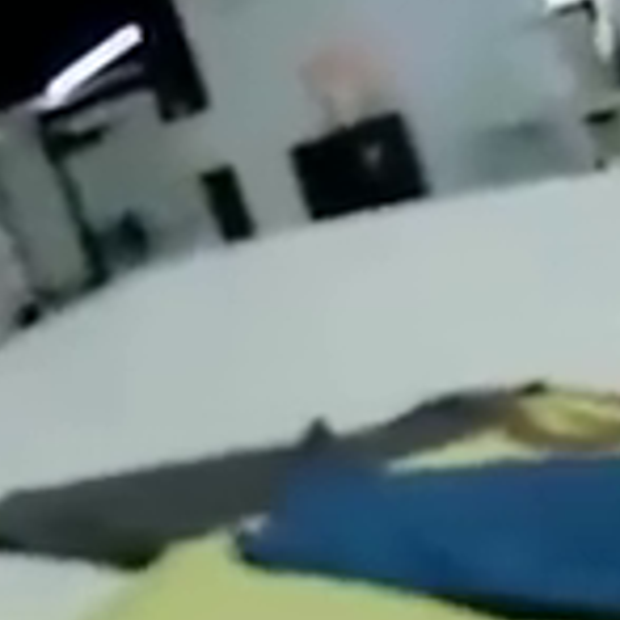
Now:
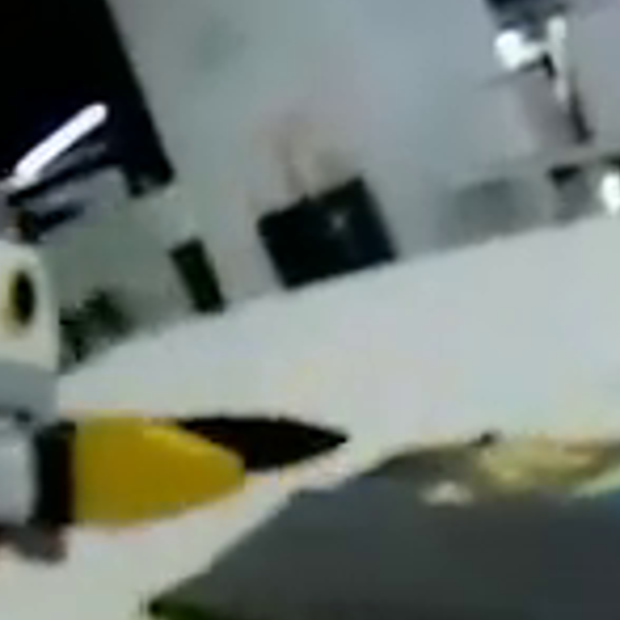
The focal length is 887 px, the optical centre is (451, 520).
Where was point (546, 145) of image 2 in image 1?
[584, 89]
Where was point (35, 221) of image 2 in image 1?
[64, 140]
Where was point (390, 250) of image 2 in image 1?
[423, 186]
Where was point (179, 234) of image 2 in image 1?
[210, 159]
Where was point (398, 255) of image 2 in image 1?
[431, 191]
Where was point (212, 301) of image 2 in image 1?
[241, 228]
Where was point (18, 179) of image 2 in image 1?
[49, 99]
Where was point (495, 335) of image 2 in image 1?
[539, 279]
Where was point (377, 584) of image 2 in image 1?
[421, 535]
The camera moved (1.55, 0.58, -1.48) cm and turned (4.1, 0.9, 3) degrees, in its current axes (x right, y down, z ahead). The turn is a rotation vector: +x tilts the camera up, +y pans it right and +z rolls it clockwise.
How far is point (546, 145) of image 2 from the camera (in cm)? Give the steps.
In image 1: (584, 89)
Lens distortion: too large to triangulate
Depth by eye ≈ 261.4 cm
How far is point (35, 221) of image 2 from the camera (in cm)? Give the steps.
In image 1: (64, 140)
Lens distortion: too large to triangulate
Depth by eye ≈ 548.6 cm
